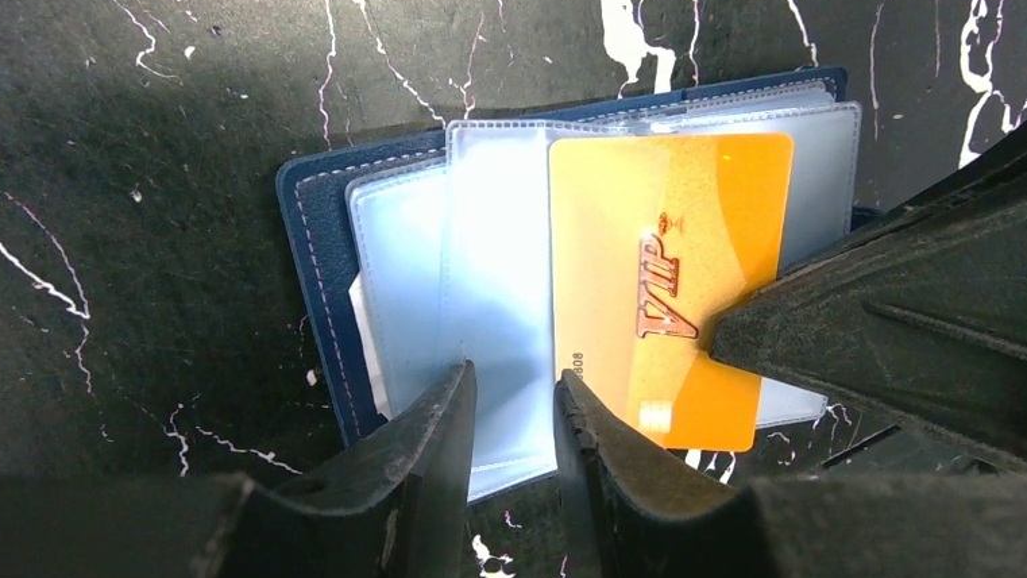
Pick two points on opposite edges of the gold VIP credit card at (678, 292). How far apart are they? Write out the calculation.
Real span ≈ 4.8 cm
Edges: (553, 292), (748, 292)
Span in pixels = 748 - 553 = 195 px
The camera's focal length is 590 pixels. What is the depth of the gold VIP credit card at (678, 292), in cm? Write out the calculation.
Depth = focal length × real span / span in pixels = 590 × 4.8 / 195 = 14.5 cm
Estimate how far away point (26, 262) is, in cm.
10.9
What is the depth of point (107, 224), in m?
0.112
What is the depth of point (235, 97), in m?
0.113
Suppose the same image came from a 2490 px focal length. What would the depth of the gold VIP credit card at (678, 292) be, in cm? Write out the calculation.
Depth = focal length × real span / span in pixels = 2490 × 4.8 / 195 = 61.3 cm
